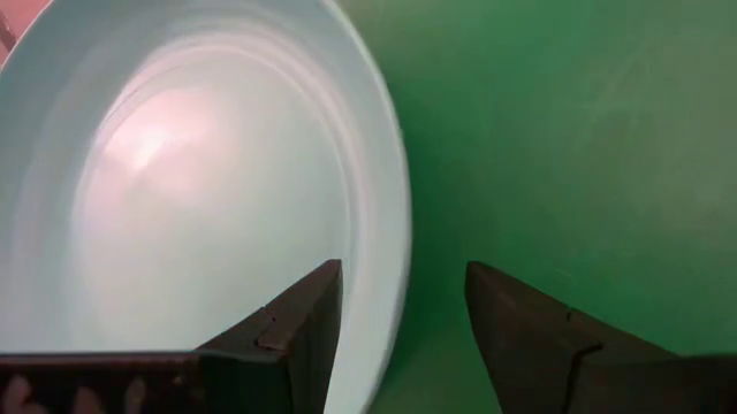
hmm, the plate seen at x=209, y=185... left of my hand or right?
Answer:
Left
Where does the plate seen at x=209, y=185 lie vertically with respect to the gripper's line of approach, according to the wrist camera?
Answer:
Up: 4 mm
